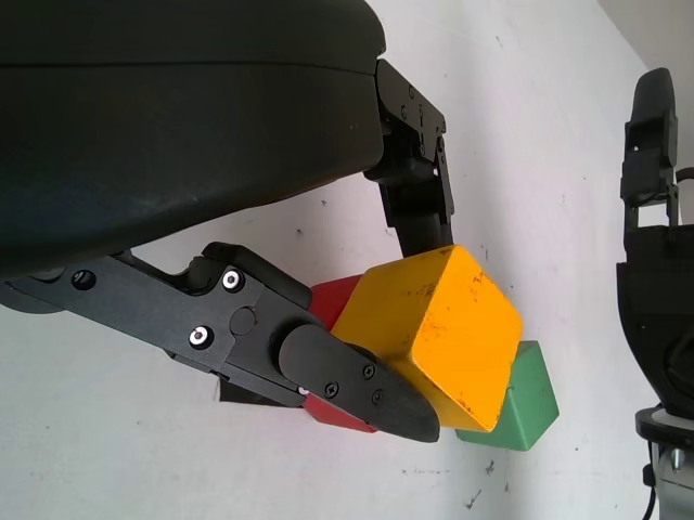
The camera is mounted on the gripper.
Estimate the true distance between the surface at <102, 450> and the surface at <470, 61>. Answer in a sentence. The distance separating the surface at <102, 450> and the surface at <470, 61> is roughly 35.5 centimeters.
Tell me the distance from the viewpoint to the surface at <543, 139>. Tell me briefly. The surface at <543, 139> is at a depth of 40.5 centimeters.
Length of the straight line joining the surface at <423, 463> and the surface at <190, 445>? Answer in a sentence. The segment joining the surface at <423, 463> and the surface at <190, 445> has a length of 13.3 centimeters.
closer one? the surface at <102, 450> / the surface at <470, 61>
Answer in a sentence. Of the surface at <102, 450> and the surface at <470, 61>, the one in front from the camera's view is the surface at <102, 450>.
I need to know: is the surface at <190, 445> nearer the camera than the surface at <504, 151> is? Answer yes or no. yes
